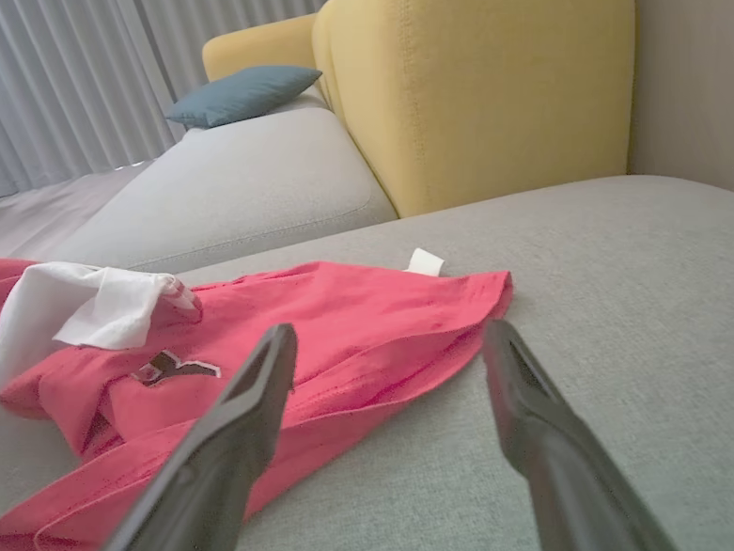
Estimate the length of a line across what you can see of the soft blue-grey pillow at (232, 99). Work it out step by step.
Real span ~ 55.2 cm
Endpoints: (176, 122), (312, 68)
Span in the image = sqrt((312 - 176)**2 + (122 - 68)**2) = 146 px
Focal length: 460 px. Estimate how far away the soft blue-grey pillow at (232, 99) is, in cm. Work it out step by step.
Distance from the camera = focal length * real span / span in the image = 460 * 55.2 / 146 = 173.9 cm
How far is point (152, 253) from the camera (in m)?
0.645
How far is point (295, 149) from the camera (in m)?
0.964
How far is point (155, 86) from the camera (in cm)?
334.4
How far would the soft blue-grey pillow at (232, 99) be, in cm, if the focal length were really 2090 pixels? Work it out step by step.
Distance from the camera = focal length * real span / span in the image = 2090 * 55.2 / 146 = 790.2 cm
